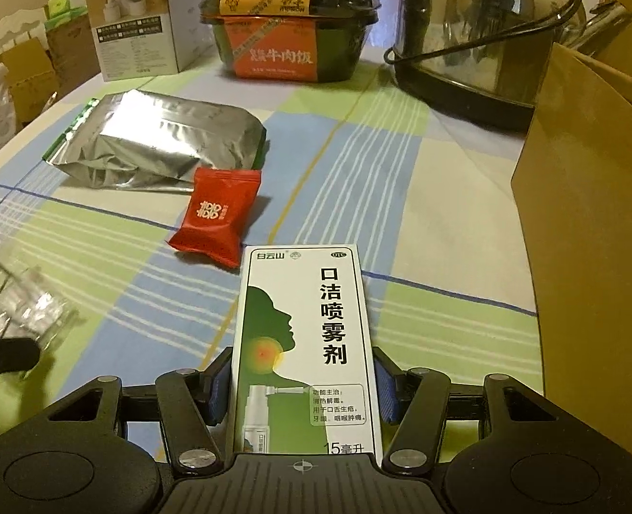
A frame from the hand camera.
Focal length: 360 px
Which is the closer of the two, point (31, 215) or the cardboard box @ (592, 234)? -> The cardboard box @ (592, 234).
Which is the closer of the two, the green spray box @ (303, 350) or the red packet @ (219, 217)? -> The green spray box.
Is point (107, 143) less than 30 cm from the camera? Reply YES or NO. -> YES.
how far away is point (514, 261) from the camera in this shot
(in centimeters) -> Approx. 21.1 cm.
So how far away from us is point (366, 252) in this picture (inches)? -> Approx. 8.4 in.
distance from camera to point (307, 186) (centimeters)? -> Approx. 25.2 cm.
